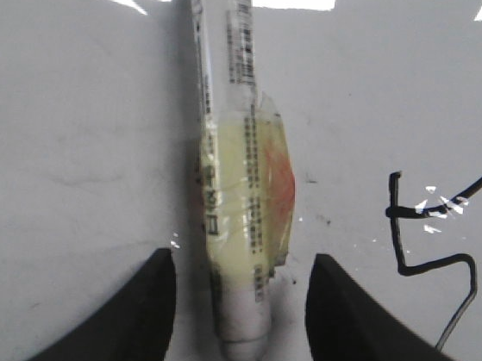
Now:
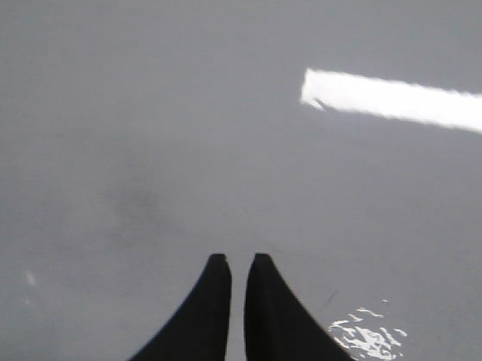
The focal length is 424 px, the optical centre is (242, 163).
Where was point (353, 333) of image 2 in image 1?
out of view
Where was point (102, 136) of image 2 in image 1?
out of view
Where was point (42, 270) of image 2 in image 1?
out of view
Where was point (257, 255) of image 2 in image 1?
on the gripper
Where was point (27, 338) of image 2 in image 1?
out of view
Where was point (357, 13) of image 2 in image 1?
out of view
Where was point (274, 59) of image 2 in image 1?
out of view
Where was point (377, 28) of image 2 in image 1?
out of view
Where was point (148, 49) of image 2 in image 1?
out of view
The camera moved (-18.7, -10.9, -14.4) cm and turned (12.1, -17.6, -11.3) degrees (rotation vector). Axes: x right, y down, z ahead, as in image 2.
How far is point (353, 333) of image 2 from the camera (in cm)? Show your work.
In image 1: out of view, so can't triangulate
Depth ≈ 26.5 cm
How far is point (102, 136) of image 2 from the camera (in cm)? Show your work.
In image 1: out of view, so can't triangulate
Depth ≈ 29.6 cm
